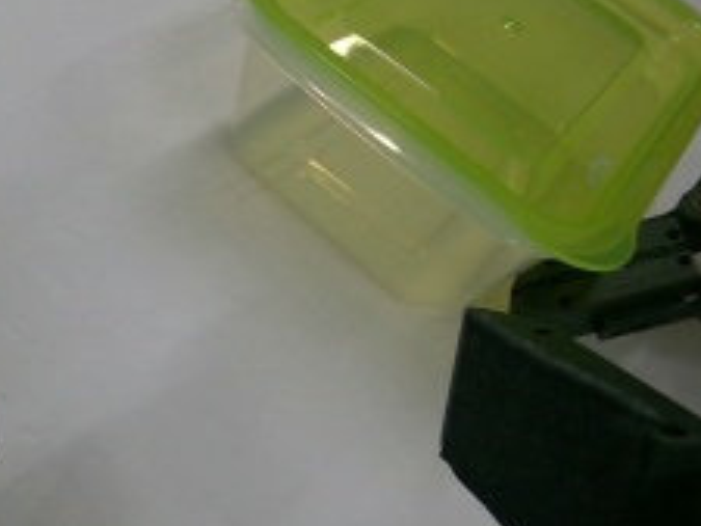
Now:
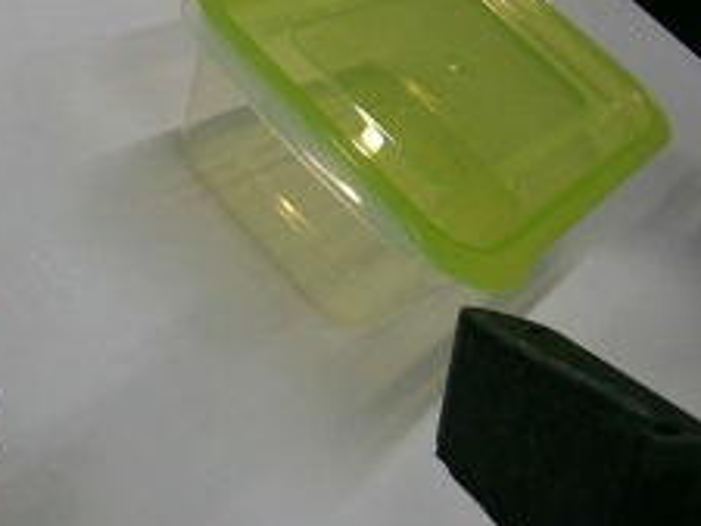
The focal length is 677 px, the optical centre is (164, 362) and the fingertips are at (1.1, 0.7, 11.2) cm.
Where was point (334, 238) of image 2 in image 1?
[401, 219]
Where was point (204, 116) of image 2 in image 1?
[253, 106]
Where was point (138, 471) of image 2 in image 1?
[181, 465]
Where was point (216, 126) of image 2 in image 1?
[266, 115]
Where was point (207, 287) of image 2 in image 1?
[264, 281]
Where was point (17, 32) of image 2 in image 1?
[57, 35]
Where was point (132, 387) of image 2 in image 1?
[179, 383]
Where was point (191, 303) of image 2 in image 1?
[246, 297]
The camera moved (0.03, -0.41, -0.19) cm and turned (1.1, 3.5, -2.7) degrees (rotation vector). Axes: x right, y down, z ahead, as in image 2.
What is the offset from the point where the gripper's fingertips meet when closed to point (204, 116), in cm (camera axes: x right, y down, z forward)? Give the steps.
Match in image 1: (253, 106)
Lens distortion: too large to triangulate
Estimated depth ≈ 20.2 cm
Right of the camera = (x - centre x) · depth / focal length = (204 - 164) · 20.2 / 677 = 1.2 cm
Down from the camera = (y - centre y) · depth / focal length = (116 - 362) · 20.2 / 677 = -7.3 cm
From the fingertips = (right, down, depth) - fingertips = (1.2, -7.3, 20.2) - (1.1, 0.7, 11.2) = (0.1, -8.0, 9.0) cm
Would the fingertips close on that exact spot? no
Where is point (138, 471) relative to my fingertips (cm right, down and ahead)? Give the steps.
Match in image 1: (181, 465)
Lens distortion: small
With the camera's turn undone = (181, 465) rotated by (-1.1, -3.5, 2.7) degrees = (134, 478)
Parallax in y = 478 - 471 = 7 px, too small to triangulate
Estimated depth ≈ 14.9 cm
Right of the camera = (x - centre x) · depth / focal length = (138 - 164) · 14.9 / 677 = -0.6 cm
Down from the camera = (y - centre y) · depth / focal length = (471 - 362) · 14.9 / 677 = 2.4 cm
From the fingertips = (right, down, depth) - fingertips = (-0.6, 2.4, 14.9) - (1.1, 0.7, 11.2) = (-1.7, 1.7, 3.7) cm
Would the fingertips close on that exact spot? no
